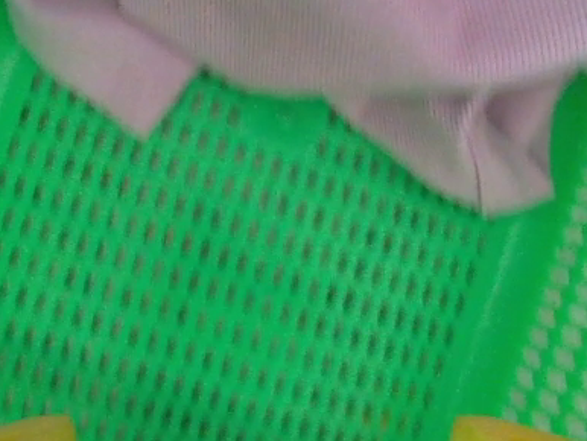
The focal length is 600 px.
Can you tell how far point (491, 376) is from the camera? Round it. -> I'd say 21 cm.
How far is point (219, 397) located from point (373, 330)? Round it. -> About 6 cm.
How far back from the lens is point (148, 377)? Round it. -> Depth: 20 cm.
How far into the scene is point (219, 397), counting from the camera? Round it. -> Depth: 21 cm.
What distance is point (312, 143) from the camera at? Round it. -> 21 cm.
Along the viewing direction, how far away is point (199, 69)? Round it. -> About 20 cm from the camera.
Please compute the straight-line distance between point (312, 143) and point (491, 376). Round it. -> Straight line: 10 cm.
